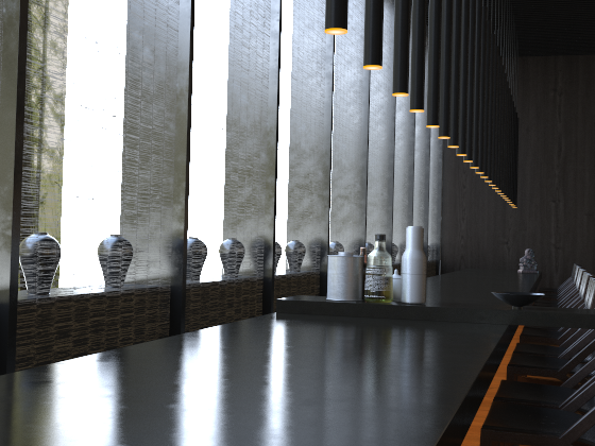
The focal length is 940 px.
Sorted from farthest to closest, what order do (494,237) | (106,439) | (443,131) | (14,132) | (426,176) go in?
(494,237), (426,176), (443,131), (14,132), (106,439)

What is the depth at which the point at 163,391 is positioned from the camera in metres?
1.98

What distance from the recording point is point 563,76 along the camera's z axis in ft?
46.8

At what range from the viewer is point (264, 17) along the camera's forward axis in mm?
5880

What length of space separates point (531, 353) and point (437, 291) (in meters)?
1.68

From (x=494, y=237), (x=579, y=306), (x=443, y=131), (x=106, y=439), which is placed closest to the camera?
(x=106, y=439)

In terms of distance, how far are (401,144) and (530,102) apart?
4068 millimetres

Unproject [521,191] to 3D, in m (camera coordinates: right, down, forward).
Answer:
(3.40, -0.48, 14.39)

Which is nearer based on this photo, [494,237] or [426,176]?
[426,176]

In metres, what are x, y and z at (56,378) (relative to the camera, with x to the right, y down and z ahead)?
(-0.54, 0.35, 2.11)

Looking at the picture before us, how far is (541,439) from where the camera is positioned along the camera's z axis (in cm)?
283

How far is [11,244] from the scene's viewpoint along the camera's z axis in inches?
121

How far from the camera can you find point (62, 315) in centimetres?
355

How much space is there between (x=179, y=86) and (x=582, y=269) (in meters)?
6.45

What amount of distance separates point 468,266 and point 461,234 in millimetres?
500

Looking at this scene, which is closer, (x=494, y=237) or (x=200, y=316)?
(x=200, y=316)

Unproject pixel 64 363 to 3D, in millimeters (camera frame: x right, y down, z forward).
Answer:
(-587, 354, 2353)

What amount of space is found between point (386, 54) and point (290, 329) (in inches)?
290

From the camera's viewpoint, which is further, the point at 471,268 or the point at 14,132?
the point at 471,268

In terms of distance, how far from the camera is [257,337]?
315 cm

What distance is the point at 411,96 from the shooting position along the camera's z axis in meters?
3.90

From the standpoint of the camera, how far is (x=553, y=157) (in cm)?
1427

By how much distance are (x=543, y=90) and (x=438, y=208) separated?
2.38 meters
